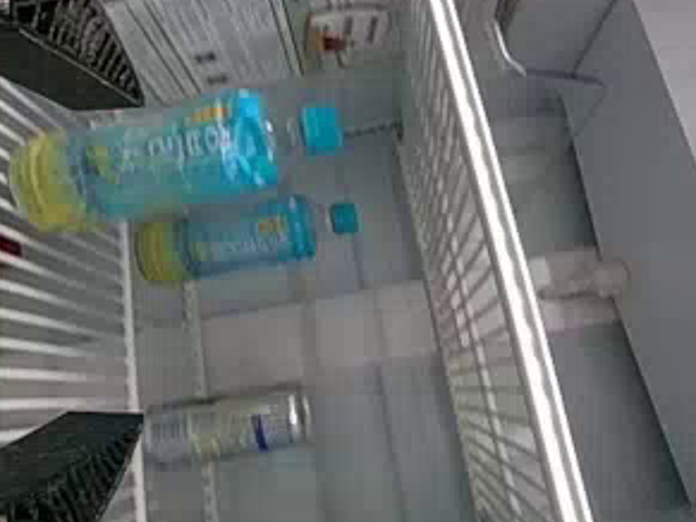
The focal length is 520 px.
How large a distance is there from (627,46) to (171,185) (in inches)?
16.59

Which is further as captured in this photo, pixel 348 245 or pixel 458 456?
pixel 348 245

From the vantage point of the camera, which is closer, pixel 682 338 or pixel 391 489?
pixel 682 338

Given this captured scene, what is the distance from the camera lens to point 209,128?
30.7cm

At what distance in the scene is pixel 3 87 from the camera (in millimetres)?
328

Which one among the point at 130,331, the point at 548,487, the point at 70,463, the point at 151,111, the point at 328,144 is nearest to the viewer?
the point at 70,463

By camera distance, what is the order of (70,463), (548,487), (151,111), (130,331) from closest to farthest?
(70,463) < (548,487) < (130,331) < (151,111)

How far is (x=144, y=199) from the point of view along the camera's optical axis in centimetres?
31.9

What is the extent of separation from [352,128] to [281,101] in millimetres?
107

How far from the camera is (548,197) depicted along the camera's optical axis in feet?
2.018

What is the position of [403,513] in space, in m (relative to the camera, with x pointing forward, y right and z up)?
(0.553, 0.058, -0.268)

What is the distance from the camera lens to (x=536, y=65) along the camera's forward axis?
0.558 meters

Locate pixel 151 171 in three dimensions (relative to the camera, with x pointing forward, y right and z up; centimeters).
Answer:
(30.8, -11.8, 5.4)

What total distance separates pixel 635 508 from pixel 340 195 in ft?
1.515

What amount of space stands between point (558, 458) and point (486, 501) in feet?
1.042

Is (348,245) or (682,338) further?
(348,245)

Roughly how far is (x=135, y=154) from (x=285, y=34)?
8.10 inches

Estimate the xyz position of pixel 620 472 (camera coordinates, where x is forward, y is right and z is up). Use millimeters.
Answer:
(540, 280, -218)

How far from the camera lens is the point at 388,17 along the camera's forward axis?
1.461 ft

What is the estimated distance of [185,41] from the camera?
43.5 cm

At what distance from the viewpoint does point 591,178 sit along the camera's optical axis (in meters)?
0.577

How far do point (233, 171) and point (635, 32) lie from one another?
38.2 centimetres

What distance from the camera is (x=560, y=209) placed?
61.0cm
